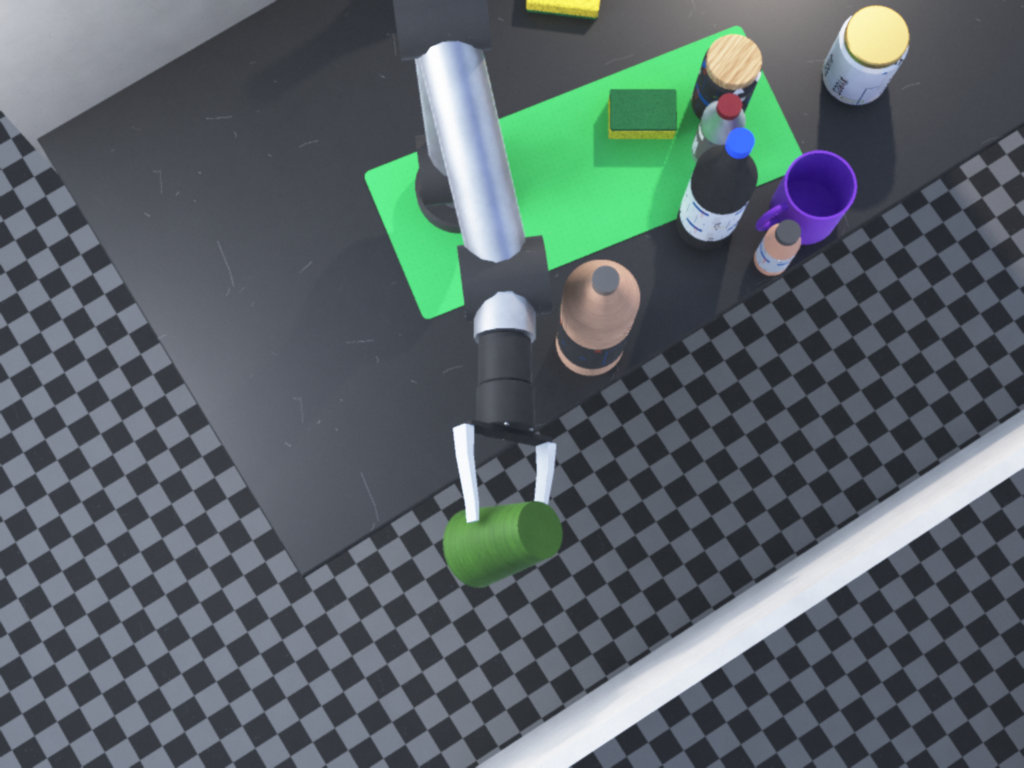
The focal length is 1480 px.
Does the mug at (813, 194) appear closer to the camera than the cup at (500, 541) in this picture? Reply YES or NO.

NO

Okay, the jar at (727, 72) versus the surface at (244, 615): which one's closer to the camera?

The jar at (727, 72)

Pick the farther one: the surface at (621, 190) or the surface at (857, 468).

The surface at (857, 468)

